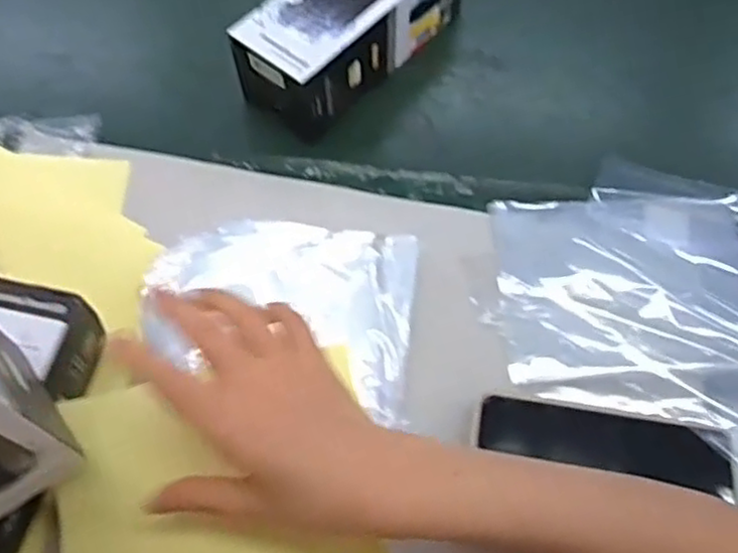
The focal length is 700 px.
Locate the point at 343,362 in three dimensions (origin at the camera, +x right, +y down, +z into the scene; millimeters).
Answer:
(-14, 50, 421)

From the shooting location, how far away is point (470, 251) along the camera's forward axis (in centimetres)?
49.6

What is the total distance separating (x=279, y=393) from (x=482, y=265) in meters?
0.20

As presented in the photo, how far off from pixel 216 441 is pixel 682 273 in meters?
0.34

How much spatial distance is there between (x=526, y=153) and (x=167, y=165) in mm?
275

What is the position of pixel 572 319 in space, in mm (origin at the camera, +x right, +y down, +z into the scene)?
(138, 29, 465)

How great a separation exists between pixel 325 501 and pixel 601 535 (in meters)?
0.13

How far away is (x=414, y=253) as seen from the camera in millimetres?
479

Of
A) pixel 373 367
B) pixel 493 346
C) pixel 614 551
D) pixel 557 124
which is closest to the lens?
pixel 614 551

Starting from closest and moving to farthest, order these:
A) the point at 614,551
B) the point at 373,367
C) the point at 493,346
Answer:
1. the point at 614,551
2. the point at 373,367
3. the point at 493,346

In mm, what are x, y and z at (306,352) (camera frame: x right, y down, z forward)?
(-31, 37, 359)

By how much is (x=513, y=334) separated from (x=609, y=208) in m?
0.13

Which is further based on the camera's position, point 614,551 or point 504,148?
point 504,148

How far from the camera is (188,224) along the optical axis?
516mm

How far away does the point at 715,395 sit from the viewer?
1.469 ft

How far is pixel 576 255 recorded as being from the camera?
0.49m

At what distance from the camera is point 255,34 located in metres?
0.50

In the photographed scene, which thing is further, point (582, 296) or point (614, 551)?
point (582, 296)

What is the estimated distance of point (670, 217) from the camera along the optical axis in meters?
0.51

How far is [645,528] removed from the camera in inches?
13.26

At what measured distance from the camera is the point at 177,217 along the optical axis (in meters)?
0.52

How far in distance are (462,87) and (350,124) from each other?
10.2 cm

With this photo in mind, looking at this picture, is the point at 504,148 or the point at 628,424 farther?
the point at 504,148
